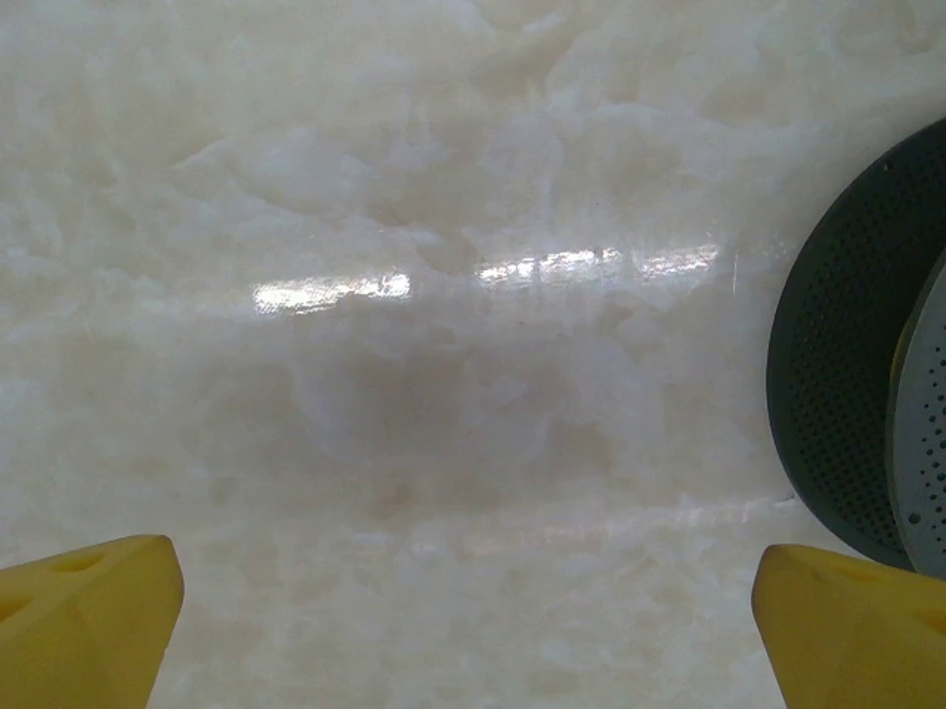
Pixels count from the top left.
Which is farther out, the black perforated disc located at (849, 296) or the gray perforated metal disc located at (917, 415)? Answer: the black perforated disc
